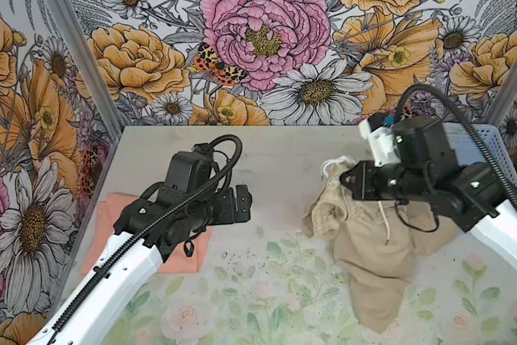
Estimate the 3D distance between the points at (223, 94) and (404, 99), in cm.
70.3
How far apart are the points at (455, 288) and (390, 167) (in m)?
0.47
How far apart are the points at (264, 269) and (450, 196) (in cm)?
56.2
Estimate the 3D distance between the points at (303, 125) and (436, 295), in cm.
64.5
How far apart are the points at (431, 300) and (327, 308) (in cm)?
23.8
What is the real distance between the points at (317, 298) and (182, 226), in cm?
46.6
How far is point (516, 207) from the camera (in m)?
0.46
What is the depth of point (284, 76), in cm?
112.5
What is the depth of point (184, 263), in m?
0.91
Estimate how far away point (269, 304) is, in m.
0.89
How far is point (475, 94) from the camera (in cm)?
118.7
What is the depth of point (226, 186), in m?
0.64
